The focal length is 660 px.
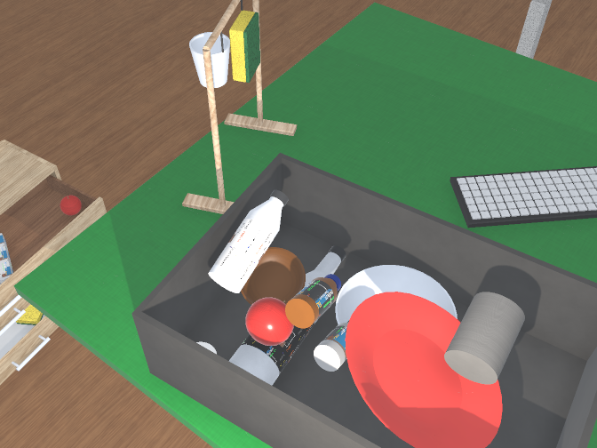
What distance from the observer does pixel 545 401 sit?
1035 millimetres

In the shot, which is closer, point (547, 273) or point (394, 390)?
point (394, 390)

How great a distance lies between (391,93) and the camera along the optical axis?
61.31 inches

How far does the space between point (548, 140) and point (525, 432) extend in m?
0.70

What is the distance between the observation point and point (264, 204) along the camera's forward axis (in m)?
1.06

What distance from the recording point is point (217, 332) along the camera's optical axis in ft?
3.63

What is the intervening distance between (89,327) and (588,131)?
3.688ft

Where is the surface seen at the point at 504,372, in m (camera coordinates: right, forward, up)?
(0.328, 1.067, -0.238)

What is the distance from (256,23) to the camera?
117.0 cm

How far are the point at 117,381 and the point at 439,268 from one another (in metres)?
1.25

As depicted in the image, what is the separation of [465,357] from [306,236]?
0.42 metres

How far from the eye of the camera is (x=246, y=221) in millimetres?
1048

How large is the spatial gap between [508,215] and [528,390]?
1.191 ft

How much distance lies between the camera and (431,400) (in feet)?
3.08

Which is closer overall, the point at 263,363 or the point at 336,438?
the point at 336,438

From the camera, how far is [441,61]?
164.5 centimetres

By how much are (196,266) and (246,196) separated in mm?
147

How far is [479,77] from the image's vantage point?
5.256 feet

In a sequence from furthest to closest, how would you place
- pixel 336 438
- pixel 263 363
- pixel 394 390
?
1. pixel 263 363
2. pixel 394 390
3. pixel 336 438

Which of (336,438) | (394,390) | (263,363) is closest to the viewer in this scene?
(336,438)

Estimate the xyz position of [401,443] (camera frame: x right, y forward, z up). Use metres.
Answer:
(0.152, 0.985, -0.325)

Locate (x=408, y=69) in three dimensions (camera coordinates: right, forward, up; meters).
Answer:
(0.268, 1.622, 0.377)
